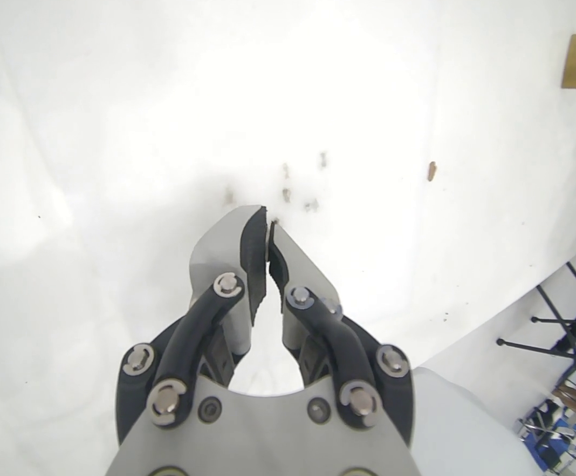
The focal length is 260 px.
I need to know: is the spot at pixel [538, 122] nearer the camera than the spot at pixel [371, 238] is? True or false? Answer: false
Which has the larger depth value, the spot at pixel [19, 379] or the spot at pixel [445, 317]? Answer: For the spot at pixel [19, 379] versus the spot at pixel [445, 317], the deeper object is the spot at pixel [445, 317].
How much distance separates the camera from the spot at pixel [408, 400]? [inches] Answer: Relative to the camera, the spot at pixel [408, 400] sits at a depth of 2.7 inches.
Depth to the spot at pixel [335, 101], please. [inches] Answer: The spot at pixel [335, 101] appears at a camera distance of 5.4 inches.
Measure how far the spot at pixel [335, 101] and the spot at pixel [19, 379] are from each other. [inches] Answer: The vector from the spot at pixel [335, 101] to the spot at pixel [19, 379] has a length of 9.3 inches.
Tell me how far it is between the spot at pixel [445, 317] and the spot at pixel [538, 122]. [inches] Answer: As the crow flies, the spot at pixel [445, 317] to the spot at pixel [538, 122] is 8.1 inches.
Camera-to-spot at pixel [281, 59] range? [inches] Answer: From the lens, the spot at pixel [281, 59] is about 4.6 inches away.
